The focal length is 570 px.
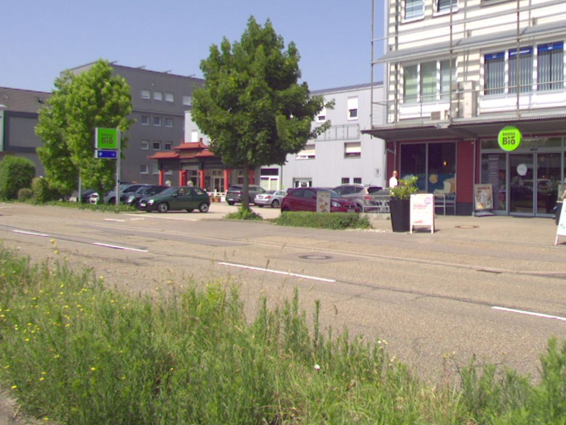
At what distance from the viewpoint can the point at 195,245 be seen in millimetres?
15968

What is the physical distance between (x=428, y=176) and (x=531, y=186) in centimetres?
445

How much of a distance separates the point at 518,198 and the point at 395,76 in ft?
23.5

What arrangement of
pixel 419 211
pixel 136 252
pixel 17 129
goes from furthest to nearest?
pixel 17 129
pixel 419 211
pixel 136 252

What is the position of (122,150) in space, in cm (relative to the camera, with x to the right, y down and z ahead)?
(-839, -328, 3139)

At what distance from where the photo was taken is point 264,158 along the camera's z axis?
817 inches

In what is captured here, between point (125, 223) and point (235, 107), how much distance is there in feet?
24.7

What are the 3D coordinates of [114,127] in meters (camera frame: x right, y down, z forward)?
(-8.87, -4.45, 31.56)

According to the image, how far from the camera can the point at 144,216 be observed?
29274 mm

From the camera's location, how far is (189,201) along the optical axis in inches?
1229

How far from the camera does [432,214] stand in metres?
16.2

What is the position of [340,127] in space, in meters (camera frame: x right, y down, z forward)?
(4.64, -6.58, 44.85)

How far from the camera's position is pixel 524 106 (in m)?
19.4

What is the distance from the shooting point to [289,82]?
21.4m

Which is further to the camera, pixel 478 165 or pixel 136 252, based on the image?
pixel 478 165

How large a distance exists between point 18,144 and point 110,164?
30.3 metres

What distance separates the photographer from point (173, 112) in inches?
2765

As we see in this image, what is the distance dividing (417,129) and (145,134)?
5210 centimetres

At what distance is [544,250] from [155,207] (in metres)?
21.4

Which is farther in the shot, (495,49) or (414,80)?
(414,80)

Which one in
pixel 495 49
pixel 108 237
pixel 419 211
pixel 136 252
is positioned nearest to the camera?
pixel 136 252

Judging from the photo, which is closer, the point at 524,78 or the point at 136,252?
the point at 136,252

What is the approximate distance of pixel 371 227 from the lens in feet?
60.7
